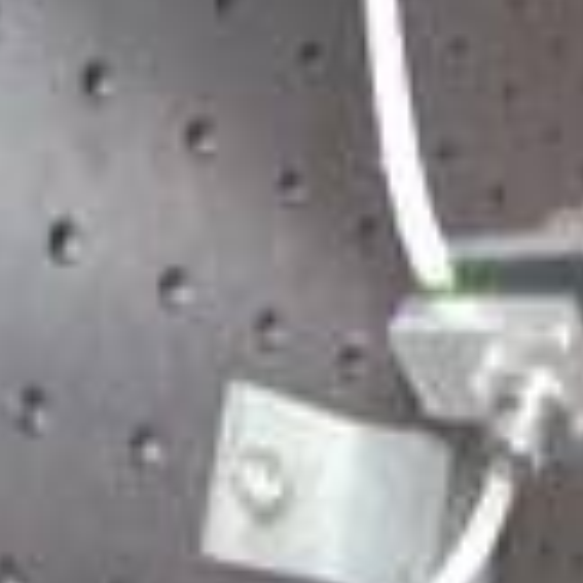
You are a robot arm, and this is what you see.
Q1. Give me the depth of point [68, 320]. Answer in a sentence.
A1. Seen from the camera, point [68, 320] lies at a depth of 13.3 cm.

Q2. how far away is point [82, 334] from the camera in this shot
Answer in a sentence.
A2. The camera is separated from point [82, 334] by 13.5 cm.

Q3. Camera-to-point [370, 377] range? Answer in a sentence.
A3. From the viewpoint of this photo, point [370, 377] is 18.0 cm away.

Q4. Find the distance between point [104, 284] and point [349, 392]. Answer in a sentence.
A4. In the real scene, point [104, 284] and point [349, 392] are separated by 6.4 cm, point to point.

